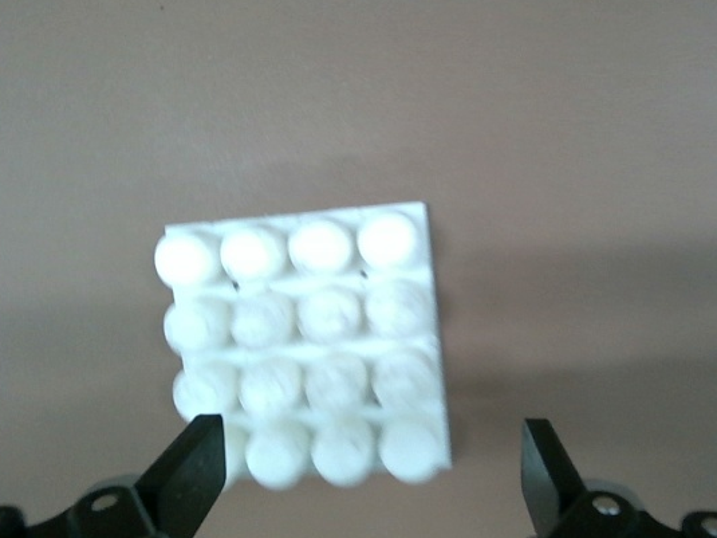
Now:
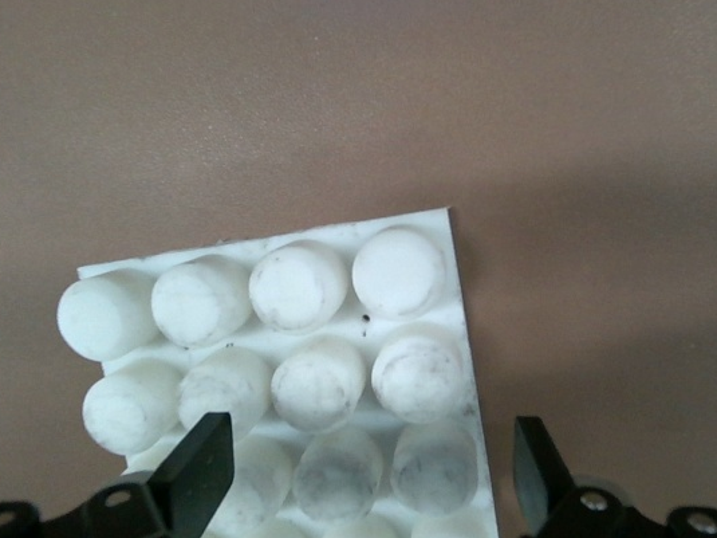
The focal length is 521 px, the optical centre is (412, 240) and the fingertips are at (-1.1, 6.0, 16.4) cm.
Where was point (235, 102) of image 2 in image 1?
[285, 121]
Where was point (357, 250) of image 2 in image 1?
[361, 225]
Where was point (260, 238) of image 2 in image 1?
[295, 213]
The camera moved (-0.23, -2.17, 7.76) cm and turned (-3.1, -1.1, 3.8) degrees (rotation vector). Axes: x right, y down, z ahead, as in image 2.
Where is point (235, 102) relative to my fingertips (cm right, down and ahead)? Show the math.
In image 1: (285, 121)
Lens distortion: small
Corrected for the turn = (285, 121) rotated by (3.1, 1.1, -3.8) degrees = (285, 100)
Disparity in x = 285 - 235 = 50 px
Pixels from centre = 285 - 412 = -127 px
Depth = (focal length * move right - pixels from centre * move ahead) / disparity = (521 * (-0.23) - (-127) * 7.76) / 50 = (-119.83 - (-985.52)) / 50 = 865.69 / 50 = 17.3 cm
Right of the camera = (x - centre x) * depth / focal length = (235 - 412) * 17.3 / 521 = -5.9 cm
Down from the camera = (y - centre y) * depth / focal length = (102 - 240) * 17.3 / 521 = -4.6 cm
From the fingertips = (right, down, depth) - fingertips = (-5.9, -4.6, 17.3) - (-1.1, 6.0, 16.4) = (-4.8, -10.6, 0.9) cm
If I closed now, would that point be between the fingertips? no
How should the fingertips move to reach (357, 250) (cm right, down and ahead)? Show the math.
In image 1: (361, 225)
Lens distortion: small
Corrected for the turn = (361, 225) rotated by (3.1, 1.1, -3.8) degrees = (369, 200)
Disparity in y = 200 - 250 = -50 px
Pixels from centre = 200 - 240 = -40 px
Depth = (focal length * move down - pixels from centre * move ahead) / disparity = (521 * (-2.17) - (-40) * 7.76) / (-50) = (-1130.57 - (-310.4)) / (-50) = -820.17 / (-50) = 16.4 cm
Right of the camera = (x - centre x) * depth / focal length = (357 - 412) * 16.4 / 521 = -1.7 cm
Down from the camera = (y - centre y) * depth / focal length = (250 - 240) * 16.4 / 521 = 0.3 cm
From the fingertips = (right, down, depth) - fingertips = (-1.7, 0.3, 16.4) - (-1.1, 6.0, 16.4) = (-0.6, -5.7, 0.0) cm
If I closed now, would that point be between the fingertips? no
